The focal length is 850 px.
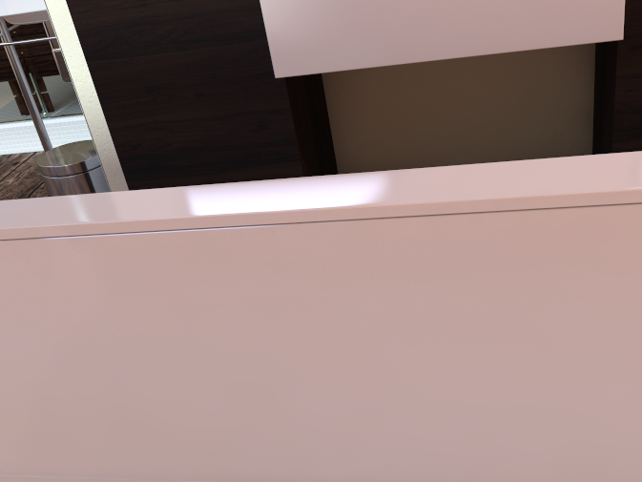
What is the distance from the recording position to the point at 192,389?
1.04m

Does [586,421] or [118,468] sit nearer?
[586,421]

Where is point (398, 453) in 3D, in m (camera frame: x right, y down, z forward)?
(0.09, 0.26, 1.01)

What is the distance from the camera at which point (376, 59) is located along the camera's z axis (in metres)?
1.61

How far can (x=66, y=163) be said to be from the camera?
240cm

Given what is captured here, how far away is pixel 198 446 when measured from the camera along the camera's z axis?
1068mm

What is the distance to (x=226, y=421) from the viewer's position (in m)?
1.05

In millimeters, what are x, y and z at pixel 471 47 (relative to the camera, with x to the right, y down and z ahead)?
(269, -345, 1576)

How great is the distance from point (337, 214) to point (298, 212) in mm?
41

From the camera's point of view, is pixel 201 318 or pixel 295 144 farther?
pixel 295 144

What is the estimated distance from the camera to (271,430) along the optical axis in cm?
104

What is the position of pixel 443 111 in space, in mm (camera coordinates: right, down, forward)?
(295, -312, 2117)

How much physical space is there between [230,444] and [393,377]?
0.24m

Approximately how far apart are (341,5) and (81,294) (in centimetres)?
82

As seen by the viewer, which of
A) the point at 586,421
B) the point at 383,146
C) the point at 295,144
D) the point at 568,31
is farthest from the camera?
the point at 383,146

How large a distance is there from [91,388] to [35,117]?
1.74 metres

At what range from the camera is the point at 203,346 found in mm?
1000

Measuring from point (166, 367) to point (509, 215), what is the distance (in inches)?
17.9

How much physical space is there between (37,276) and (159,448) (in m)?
0.28

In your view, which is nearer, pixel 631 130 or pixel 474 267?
pixel 474 267

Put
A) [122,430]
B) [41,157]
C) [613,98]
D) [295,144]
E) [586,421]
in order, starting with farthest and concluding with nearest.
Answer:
[41,157] → [295,144] → [613,98] → [122,430] → [586,421]

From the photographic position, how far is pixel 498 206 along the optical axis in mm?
844

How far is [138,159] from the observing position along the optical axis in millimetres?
1887
